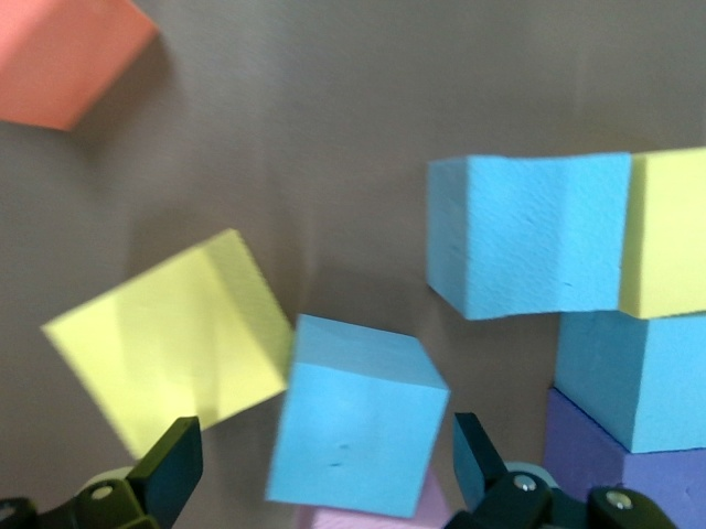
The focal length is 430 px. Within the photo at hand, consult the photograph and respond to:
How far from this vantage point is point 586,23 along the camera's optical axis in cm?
19.5

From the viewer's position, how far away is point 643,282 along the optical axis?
158mm

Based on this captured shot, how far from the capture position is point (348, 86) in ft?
0.630

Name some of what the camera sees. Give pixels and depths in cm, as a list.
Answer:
- light blue block (353, 413): 16.1 cm

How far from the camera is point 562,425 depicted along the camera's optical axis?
22.2 centimetres

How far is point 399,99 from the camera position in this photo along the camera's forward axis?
7.67 inches

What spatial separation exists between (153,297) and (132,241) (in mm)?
67

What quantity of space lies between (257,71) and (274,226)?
0.069 meters

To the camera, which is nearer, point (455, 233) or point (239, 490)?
point (455, 233)

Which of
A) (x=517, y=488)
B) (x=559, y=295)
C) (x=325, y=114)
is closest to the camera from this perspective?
(x=517, y=488)

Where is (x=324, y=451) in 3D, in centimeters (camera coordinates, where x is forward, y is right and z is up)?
(16.4, -1.2, -7.1)

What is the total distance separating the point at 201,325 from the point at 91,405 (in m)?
0.116

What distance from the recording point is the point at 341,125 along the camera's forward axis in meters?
0.195

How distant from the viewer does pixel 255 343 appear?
0.498ft

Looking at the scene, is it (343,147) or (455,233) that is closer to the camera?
(455,233)

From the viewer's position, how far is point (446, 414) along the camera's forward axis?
229 mm

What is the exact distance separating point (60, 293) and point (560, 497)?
21.8 cm

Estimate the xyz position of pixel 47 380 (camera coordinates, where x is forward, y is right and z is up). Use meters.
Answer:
(0.210, -0.153, -0.057)
